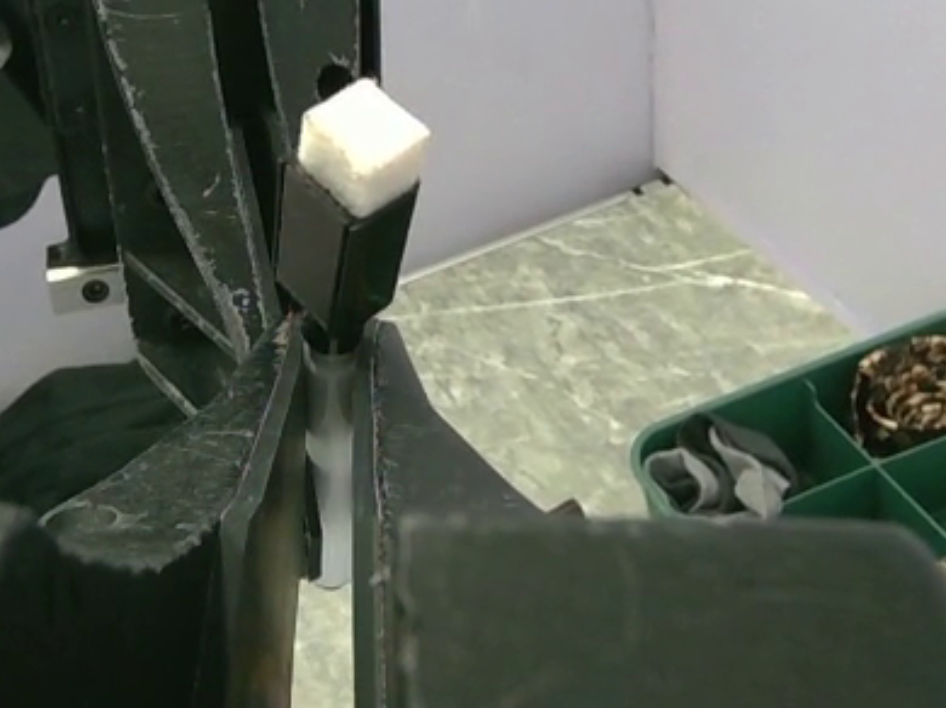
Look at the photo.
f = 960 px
Q: How far is the small white speckled block from me, looking through this camera?
1: 10.3 cm
2: 5.5 cm
3: 19.3 cm
4: 36.0 cm
A: 1
Q: Any idea how wide the small white speckled block is, in cm?
A: 1.4 cm
